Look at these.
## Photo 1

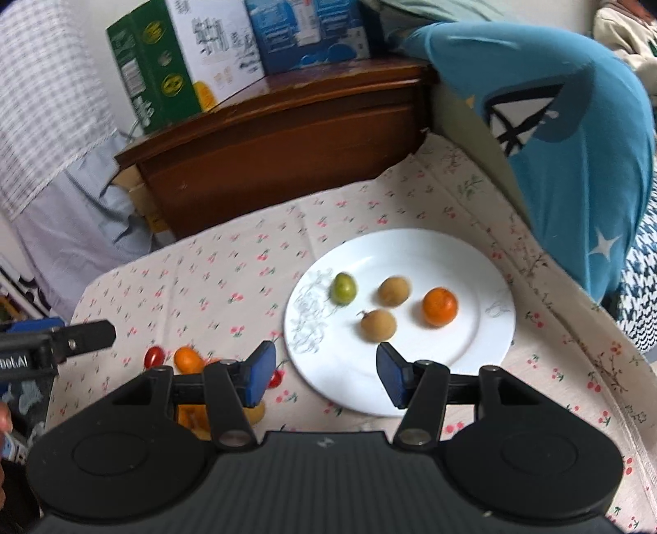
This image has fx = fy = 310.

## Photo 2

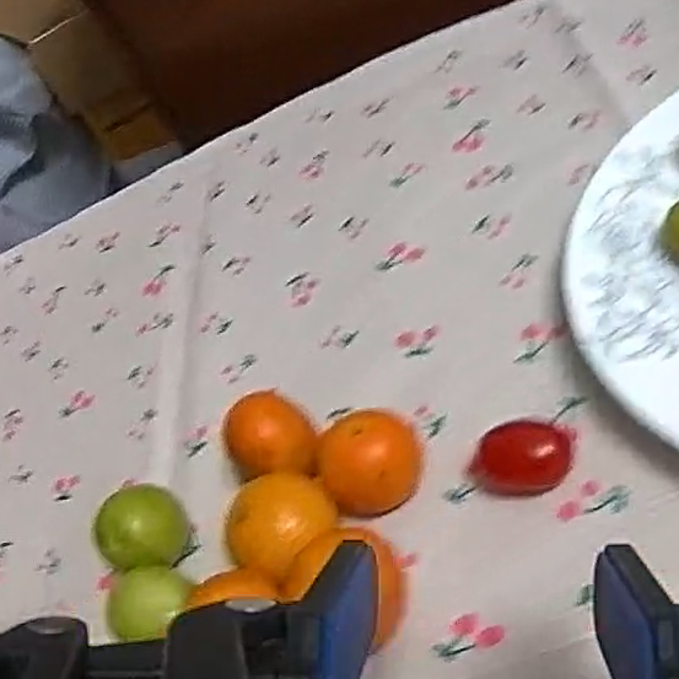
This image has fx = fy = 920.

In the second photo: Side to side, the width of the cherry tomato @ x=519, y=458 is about 28 millimetres.
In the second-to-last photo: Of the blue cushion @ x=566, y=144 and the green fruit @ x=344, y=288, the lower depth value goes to the blue cushion.
